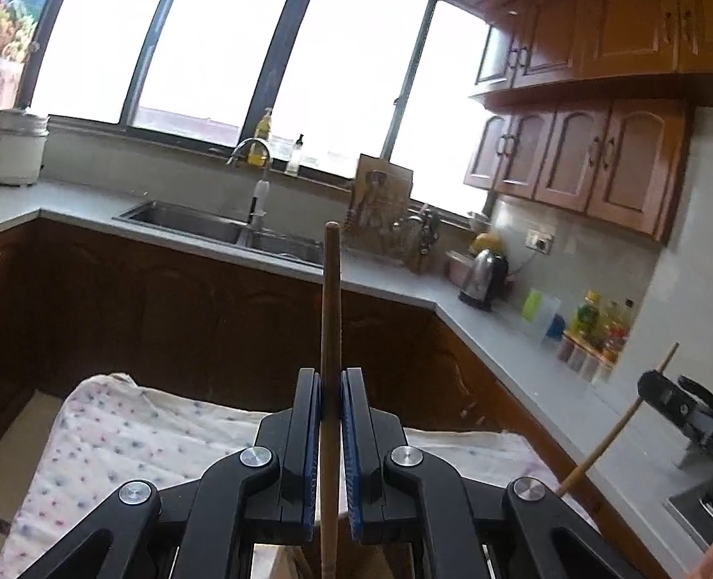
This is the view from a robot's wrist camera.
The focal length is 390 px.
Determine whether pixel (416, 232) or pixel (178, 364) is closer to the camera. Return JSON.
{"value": "pixel (178, 364)"}
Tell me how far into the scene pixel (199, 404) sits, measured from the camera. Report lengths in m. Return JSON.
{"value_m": 0.53}
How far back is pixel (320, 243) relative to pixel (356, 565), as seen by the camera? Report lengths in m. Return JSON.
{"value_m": 1.45}
